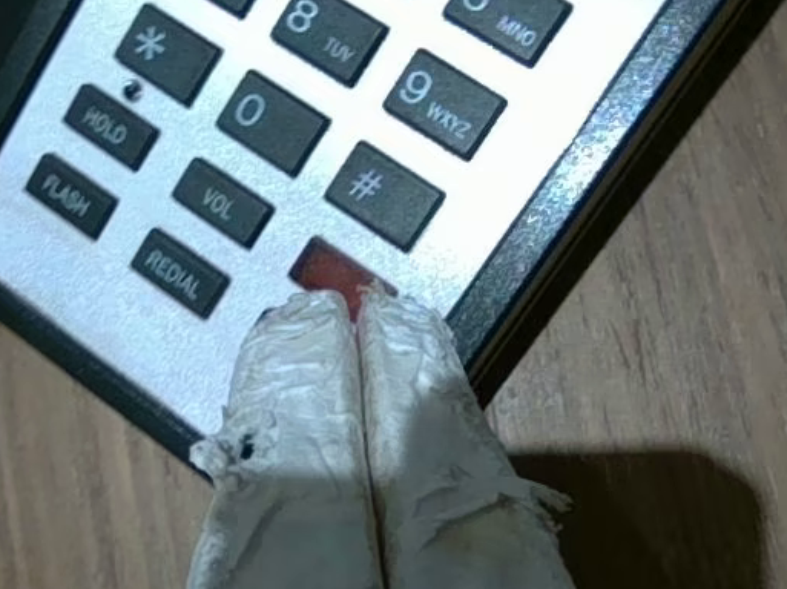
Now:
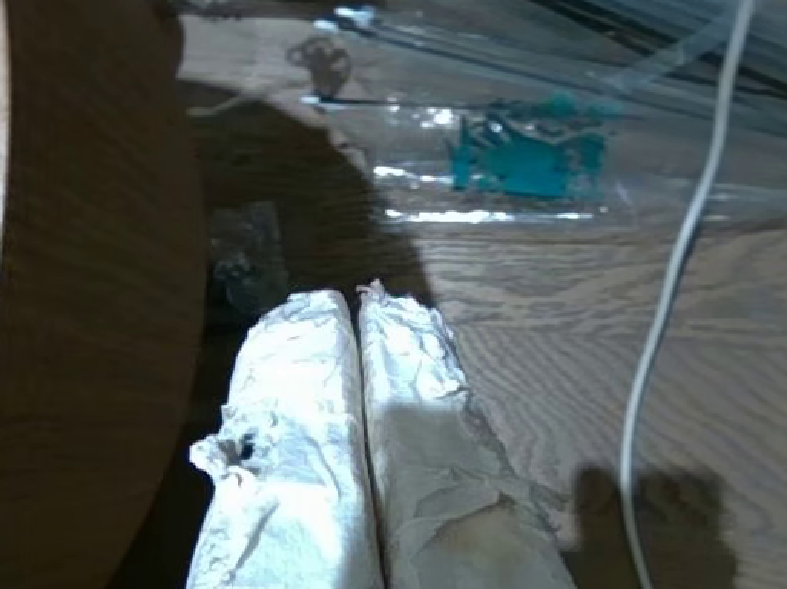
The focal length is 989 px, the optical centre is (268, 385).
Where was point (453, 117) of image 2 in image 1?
out of view
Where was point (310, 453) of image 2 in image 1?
moved
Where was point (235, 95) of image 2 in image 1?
hidden
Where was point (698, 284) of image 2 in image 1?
out of view
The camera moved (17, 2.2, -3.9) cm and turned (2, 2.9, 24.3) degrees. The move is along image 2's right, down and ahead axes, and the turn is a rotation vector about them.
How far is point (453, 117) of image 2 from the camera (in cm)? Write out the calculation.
Match in image 1: out of view, so can't triangulate
Depth ≈ 67.2 cm
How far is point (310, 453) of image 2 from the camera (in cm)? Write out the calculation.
Match in image 1: it moved, so can't triangulate
Depth ≈ 8.9 cm
